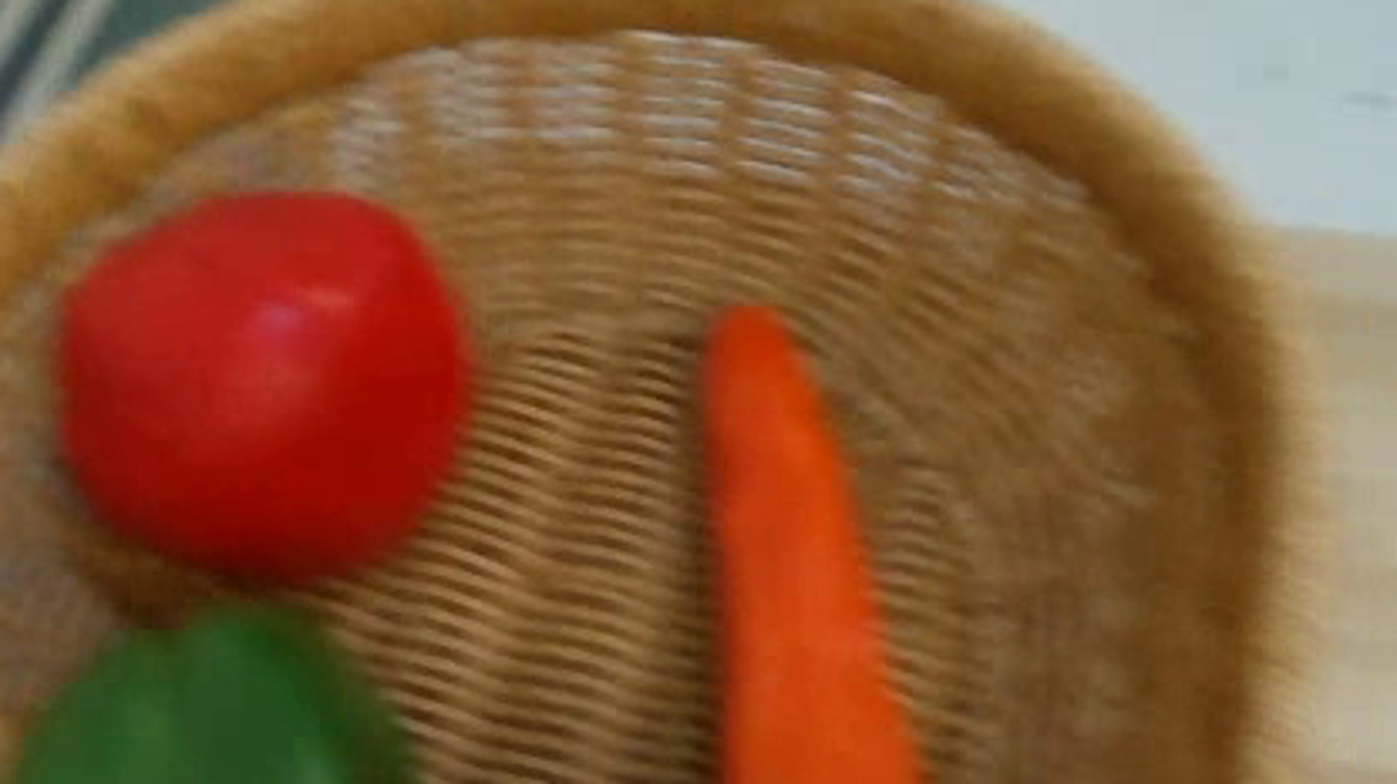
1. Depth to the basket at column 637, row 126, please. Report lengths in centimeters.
around 43.8 cm
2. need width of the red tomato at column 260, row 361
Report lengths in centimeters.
around 7.5 cm
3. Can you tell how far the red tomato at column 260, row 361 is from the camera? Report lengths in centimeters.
around 36.3 cm
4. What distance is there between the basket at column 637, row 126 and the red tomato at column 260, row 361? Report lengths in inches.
around 4.6 in
